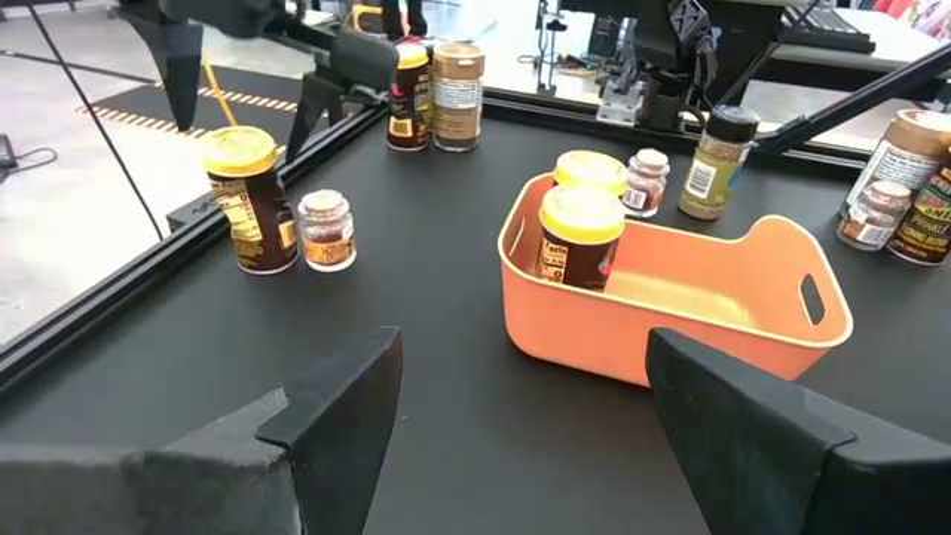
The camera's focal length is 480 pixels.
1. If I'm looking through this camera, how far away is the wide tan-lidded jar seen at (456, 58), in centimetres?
I'd estimate 52.2 centimetres.
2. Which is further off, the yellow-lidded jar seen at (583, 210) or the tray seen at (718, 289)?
The more distant is the tray.
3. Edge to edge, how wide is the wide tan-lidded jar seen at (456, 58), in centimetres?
The wide tan-lidded jar seen at (456, 58): about 5.5 centimetres.
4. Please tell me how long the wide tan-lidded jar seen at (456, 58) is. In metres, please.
0.118 metres or so.
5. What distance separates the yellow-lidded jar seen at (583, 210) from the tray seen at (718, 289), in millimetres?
About 180 millimetres, straight-line.
